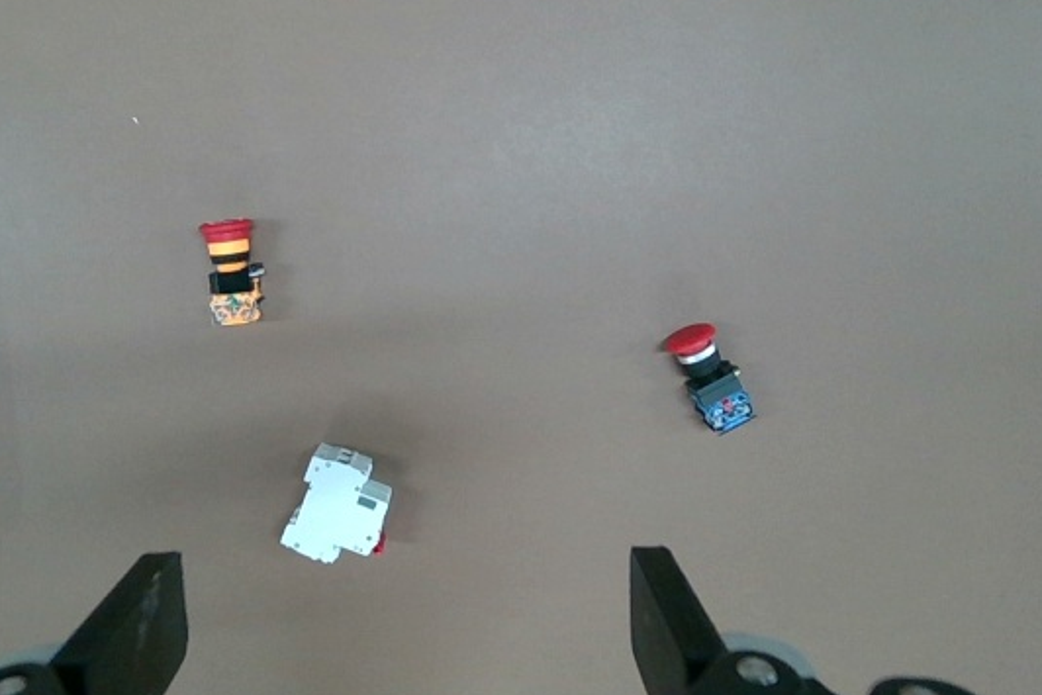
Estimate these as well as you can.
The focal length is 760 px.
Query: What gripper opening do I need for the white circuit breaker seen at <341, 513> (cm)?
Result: 6.1
